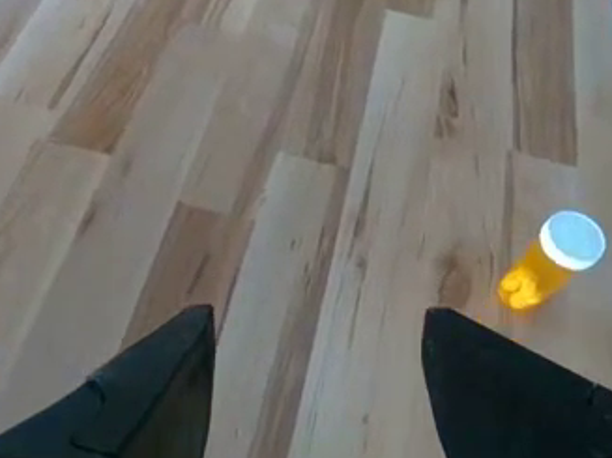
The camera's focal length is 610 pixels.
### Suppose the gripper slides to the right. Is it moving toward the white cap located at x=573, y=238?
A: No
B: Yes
B

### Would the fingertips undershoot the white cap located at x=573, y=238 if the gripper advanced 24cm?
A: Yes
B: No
B

